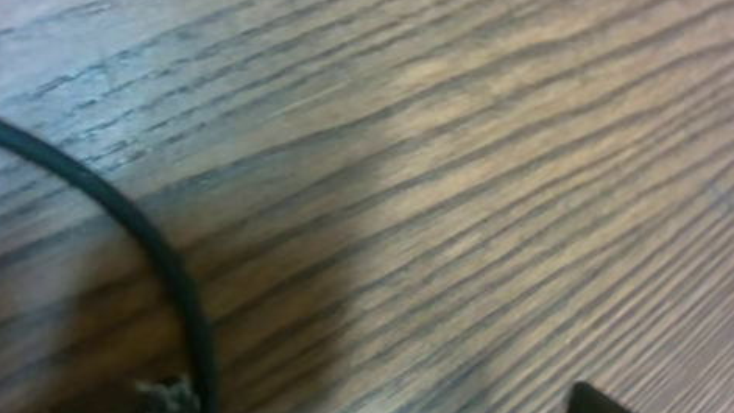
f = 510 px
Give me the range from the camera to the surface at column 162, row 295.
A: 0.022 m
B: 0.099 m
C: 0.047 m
B
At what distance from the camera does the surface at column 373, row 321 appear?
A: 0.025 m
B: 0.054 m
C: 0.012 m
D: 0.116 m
D
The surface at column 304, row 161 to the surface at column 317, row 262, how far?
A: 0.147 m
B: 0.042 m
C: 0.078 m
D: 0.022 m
D
